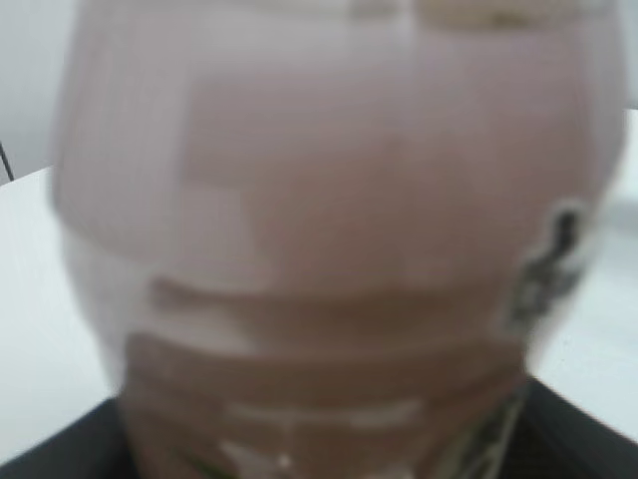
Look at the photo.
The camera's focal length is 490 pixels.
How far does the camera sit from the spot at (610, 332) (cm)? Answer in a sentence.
The distance between the lens and the spot at (610, 332) is 22.3 centimeters.
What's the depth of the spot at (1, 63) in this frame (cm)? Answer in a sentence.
Looking through the camera, the spot at (1, 63) is about 39.2 centimeters away.
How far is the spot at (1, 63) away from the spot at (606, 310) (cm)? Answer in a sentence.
The Euclidean distance from the spot at (1, 63) to the spot at (606, 310) measures 45.1 centimeters.
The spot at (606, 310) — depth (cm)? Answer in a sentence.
In camera coordinates, the spot at (606, 310) has a depth of 23.4 centimeters.
